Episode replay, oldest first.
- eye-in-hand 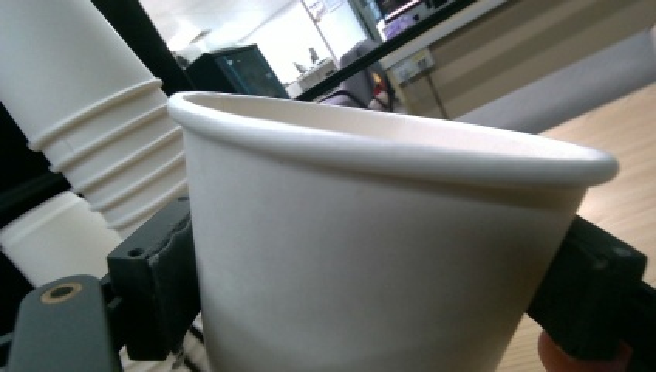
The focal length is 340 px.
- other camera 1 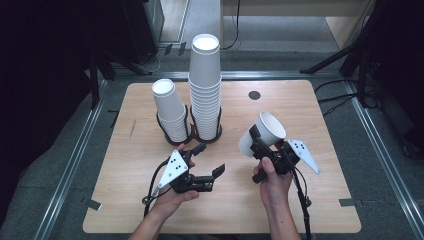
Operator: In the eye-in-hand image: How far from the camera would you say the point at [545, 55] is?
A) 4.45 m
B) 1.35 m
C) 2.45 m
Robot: B)
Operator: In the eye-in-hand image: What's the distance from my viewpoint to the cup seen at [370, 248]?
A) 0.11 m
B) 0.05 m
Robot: B)
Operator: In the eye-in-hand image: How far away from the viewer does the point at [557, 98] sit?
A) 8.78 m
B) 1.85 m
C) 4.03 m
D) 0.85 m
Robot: B)
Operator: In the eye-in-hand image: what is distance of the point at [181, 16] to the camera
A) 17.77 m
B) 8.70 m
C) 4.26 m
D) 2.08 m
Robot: C)
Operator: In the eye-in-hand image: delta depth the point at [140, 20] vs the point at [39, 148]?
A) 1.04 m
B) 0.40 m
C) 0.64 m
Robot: A)
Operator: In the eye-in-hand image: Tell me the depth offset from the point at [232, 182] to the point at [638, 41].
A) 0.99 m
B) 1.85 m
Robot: B)
